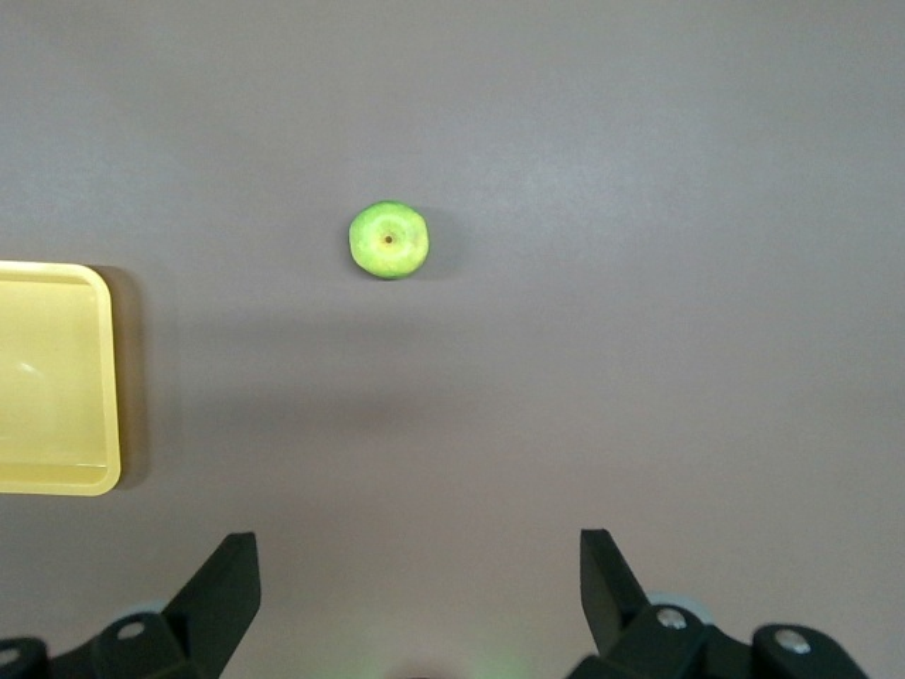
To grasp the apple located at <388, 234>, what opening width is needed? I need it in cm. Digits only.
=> 7.8
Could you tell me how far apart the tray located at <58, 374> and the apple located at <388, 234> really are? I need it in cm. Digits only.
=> 42.2
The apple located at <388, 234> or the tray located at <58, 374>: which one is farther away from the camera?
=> tray
